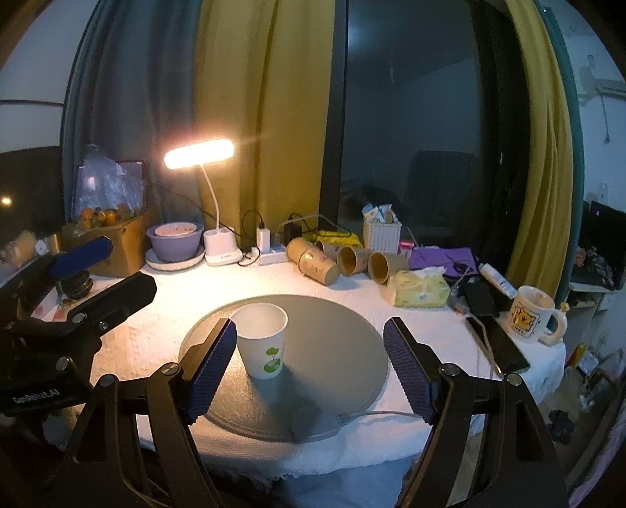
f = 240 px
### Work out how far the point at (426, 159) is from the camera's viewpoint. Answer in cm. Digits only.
83.6

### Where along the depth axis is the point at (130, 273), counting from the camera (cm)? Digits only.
47.6

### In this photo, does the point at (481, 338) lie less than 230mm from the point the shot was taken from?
No.

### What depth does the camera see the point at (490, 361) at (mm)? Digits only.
282

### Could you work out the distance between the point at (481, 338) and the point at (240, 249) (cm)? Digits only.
64.3

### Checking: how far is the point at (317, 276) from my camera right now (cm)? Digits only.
53.4

